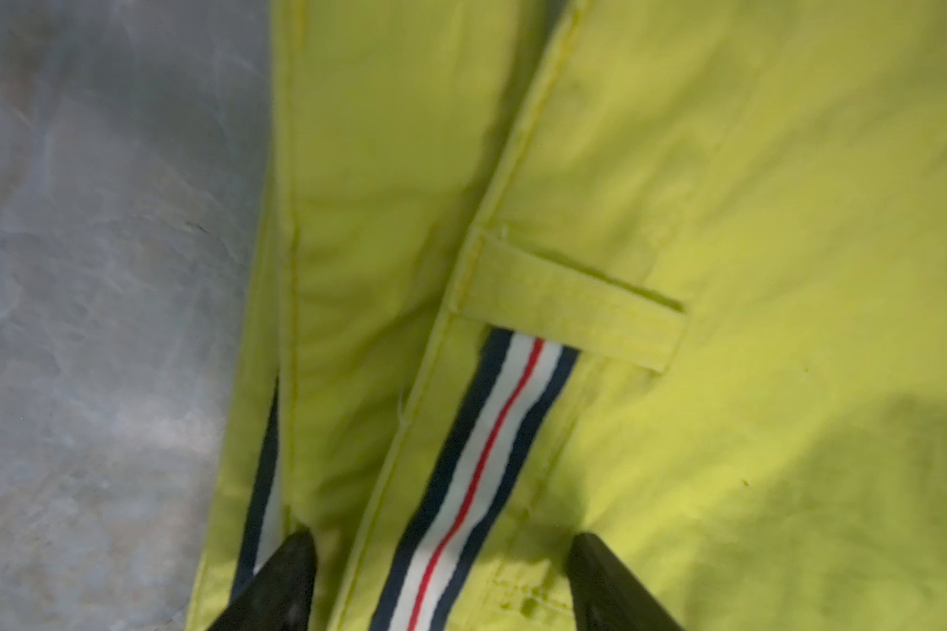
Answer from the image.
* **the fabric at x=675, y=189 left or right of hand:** right
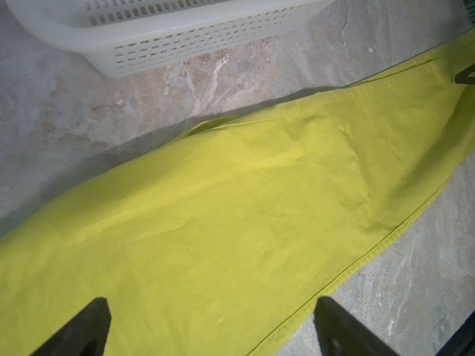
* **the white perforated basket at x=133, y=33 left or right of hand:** left
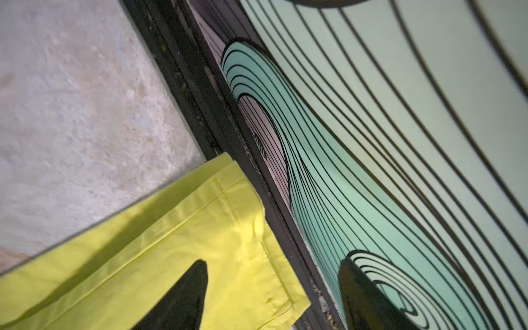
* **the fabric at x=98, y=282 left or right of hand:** left
